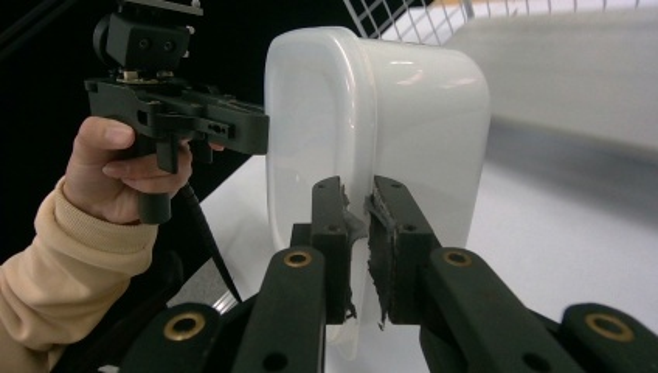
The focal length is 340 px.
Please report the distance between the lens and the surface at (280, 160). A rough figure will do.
Around 20 centimeters.
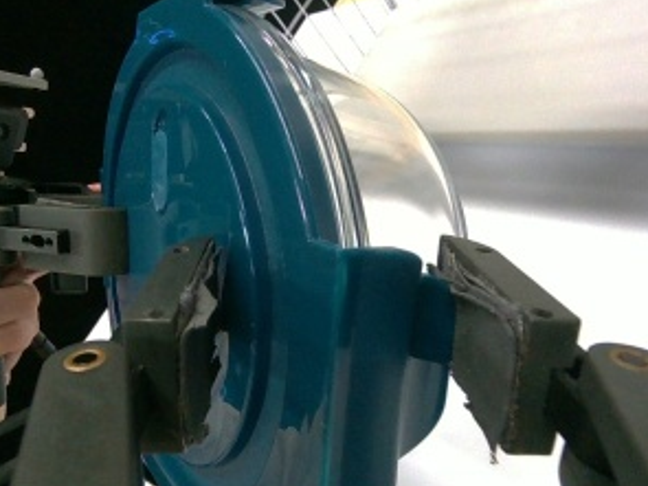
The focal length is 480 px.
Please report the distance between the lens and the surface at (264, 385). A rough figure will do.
Around 9 centimeters.
